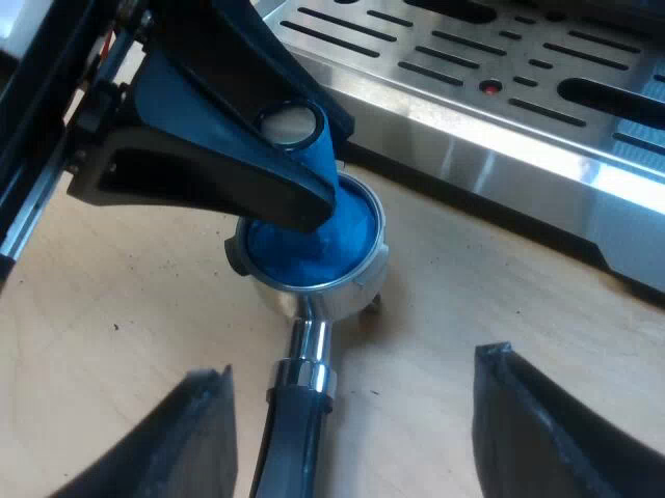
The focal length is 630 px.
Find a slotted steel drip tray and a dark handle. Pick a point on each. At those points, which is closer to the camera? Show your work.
Slotted steel drip tray: at (530, 106), depth ≈ 29.3 cm
Dark handle: at (285, 474), depth ≈ 22.3 cm
Comparison: 22.3 < 29.3
Closer to the camera: dark handle
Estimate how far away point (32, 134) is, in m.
0.150
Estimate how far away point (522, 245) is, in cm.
31.3
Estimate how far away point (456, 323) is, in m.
0.290
